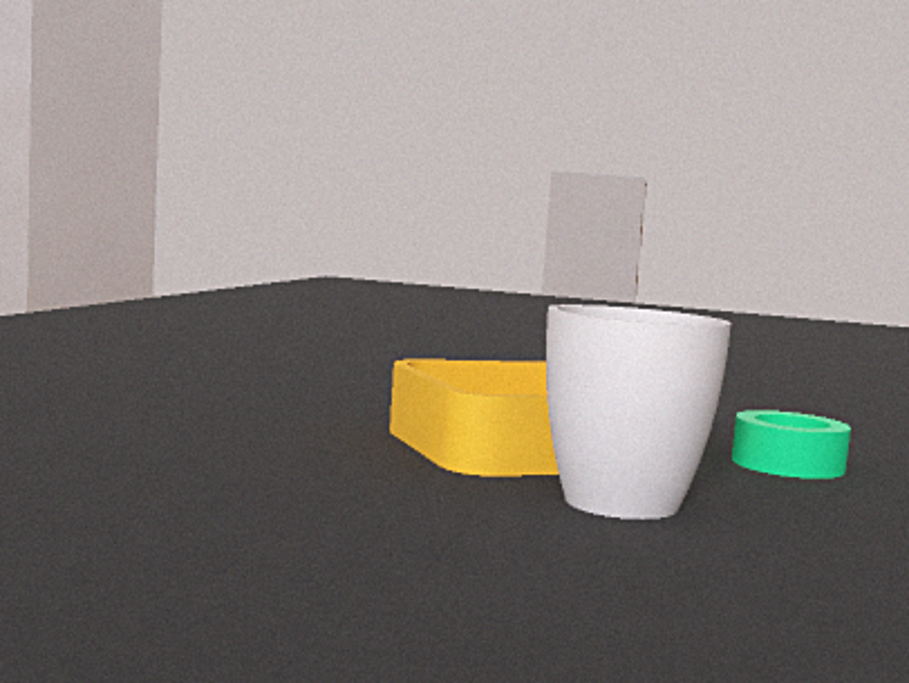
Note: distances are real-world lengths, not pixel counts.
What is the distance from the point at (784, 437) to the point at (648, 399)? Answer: About 11.9 cm.
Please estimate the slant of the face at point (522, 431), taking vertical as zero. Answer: About 0°.
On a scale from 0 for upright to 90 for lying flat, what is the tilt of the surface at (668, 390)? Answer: About 6°.
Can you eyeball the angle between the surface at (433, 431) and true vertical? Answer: About 0°.
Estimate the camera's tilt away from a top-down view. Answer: About 84°.
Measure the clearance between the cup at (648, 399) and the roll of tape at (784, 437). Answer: About 6.7 cm.
